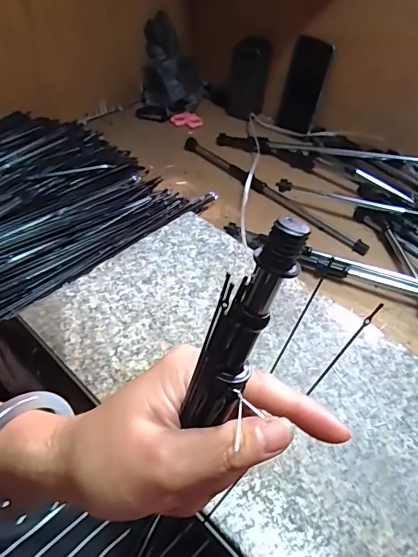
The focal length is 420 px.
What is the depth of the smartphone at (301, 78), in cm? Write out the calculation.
Opposite edges: (317, 38), (289, 129)
Physical span parallel to the image plane: about 16.5 cm
Span in the image = sqrt((317 - 289)^2 + (129 - 38)^2) = 95 px
Distance = focal length * physical span / span in the image = 420 * 16.5 / 95 = 72.9 cm
